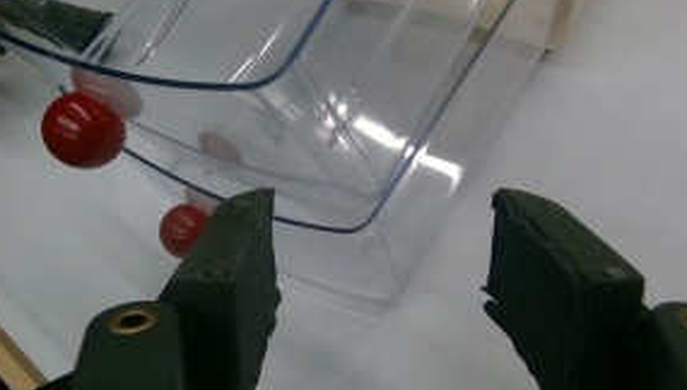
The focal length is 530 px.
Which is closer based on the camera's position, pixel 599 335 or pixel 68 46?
pixel 599 335

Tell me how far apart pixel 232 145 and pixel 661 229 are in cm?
17.3

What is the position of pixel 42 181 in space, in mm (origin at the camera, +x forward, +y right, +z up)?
(243, -141, 6)

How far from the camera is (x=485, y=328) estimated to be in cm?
16.9

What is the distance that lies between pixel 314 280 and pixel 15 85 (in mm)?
223

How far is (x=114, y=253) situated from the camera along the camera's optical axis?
0.212 meters

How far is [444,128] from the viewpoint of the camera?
0.222m

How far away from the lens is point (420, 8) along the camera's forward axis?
0.272 m

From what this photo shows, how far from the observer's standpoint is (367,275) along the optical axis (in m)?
0.187

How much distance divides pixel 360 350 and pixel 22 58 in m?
0.266

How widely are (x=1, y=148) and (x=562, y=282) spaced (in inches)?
10.98

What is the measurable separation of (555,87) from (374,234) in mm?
104

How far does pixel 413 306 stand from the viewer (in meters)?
0.177

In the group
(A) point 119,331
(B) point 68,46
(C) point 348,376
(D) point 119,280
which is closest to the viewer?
(A) point 119,331

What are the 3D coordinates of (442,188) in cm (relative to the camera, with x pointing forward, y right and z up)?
(20.4, 3.8, 0.2)

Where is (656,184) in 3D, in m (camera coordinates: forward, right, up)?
(0.189, 0.114, 0.004)

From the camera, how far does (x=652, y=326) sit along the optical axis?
0.221ft

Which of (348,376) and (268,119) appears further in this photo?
(268,119)

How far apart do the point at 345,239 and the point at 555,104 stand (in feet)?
0.348

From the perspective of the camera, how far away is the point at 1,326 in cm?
19.9

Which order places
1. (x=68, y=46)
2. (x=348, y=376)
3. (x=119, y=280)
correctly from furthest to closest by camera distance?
(x=68, y=46), (x=119, y=280), (x=348, y=376)

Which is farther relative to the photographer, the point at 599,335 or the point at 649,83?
the point at 649,83

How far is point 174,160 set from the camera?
0.239 metres
